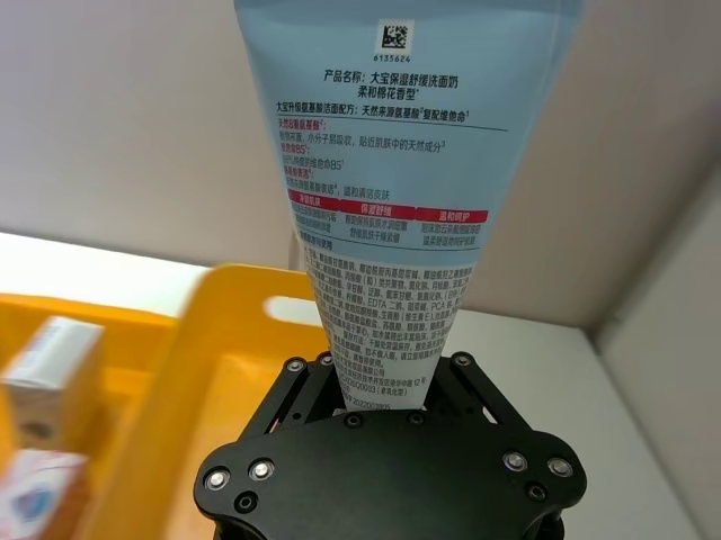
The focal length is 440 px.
[INFO] nearer item, point x=68, y=71 vs point x=535, y=502: Point x=535, y=502
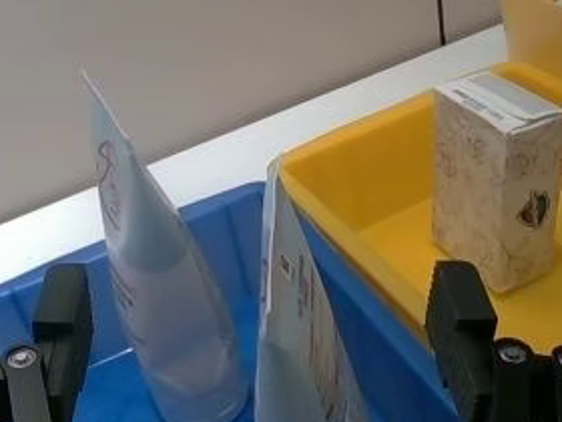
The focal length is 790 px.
[INFO] nearer item, point x=177, y=43 vs point x=95, y=292: Point x=95, y=292
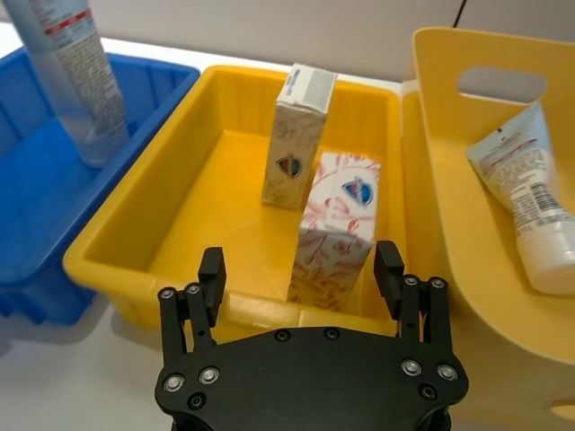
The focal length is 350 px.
[INFO] nearer item, point x=359, y=19 vs point x=63, y=23: Point x=63, y=23
